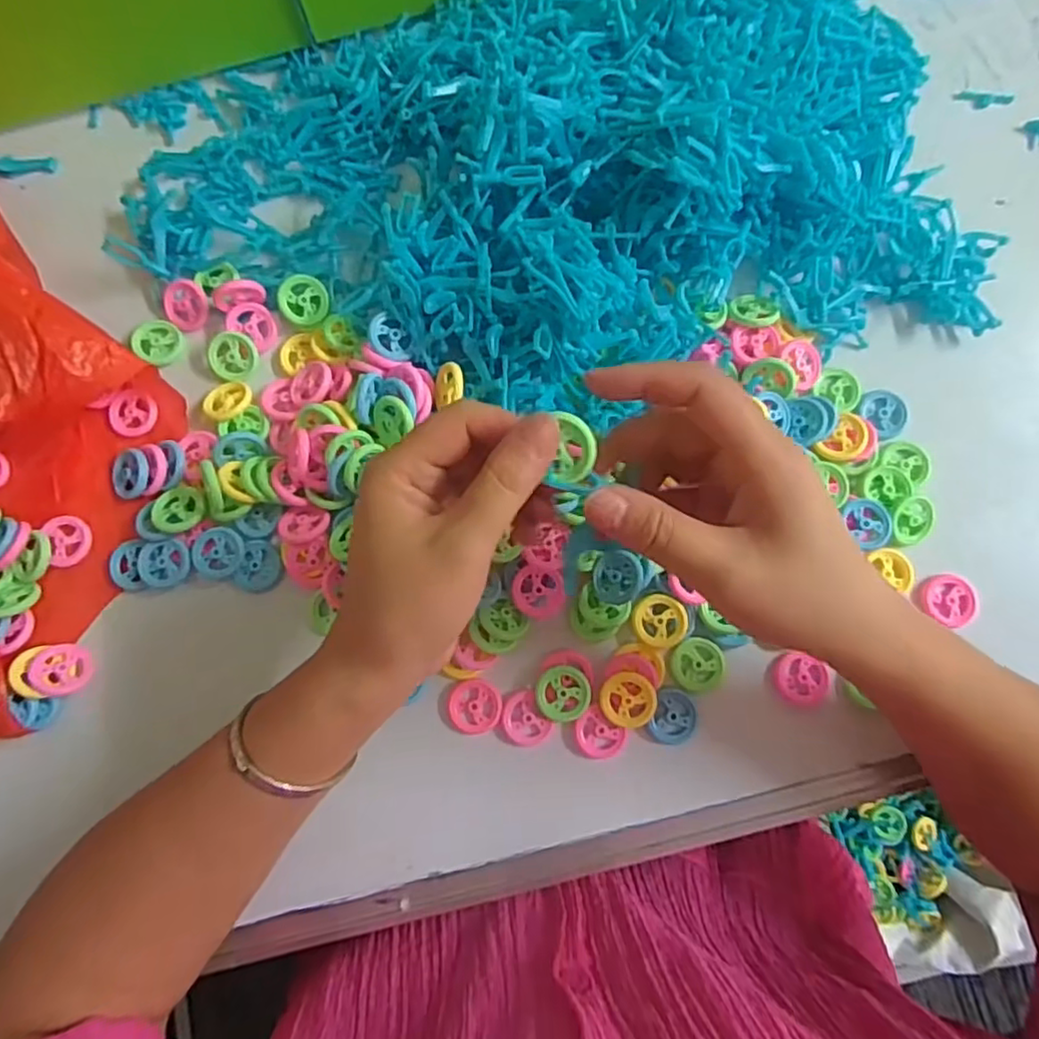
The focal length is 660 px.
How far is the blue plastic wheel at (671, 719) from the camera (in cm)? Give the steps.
Edges: (671, 687), (671, 745)
Actual size ≈ 3.2 cm
Apparent size = 745 − 687 = 58 px
Distance from the camera = focal length × actual size / apparent size = 660 × 3.2 / 58 = 36.4 cm
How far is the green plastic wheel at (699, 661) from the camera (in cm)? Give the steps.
Edges: (667, 665), (725, 665)
Actual size ≈ 3.2 cm
Apparent size = 725 − 667 = 58 px
Distance from the camera = focal length × actual size / apparent size = 660 × 3.2 / 58 = 36.4 cm
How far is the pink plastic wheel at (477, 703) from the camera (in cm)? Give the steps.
Edges: (444, 707), (502, 707)
Actual size ≈ 3.2 cm
Apparent size = 502 − 444 = 58 px
Distance from the camera = focal length × actual size / apparent size = 660 × 3.2 / 58 = 36.4 cm
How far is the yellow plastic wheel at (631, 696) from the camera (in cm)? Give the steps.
Edges: (628, 671), (628, 730)
Actual size ≈ 3.2 cm
Apparent size = 730 − 671 = 59 px
Distance from the camera = focal length × actual size / apparent size = 660 × 3.2 / 59 = 35.8 cm
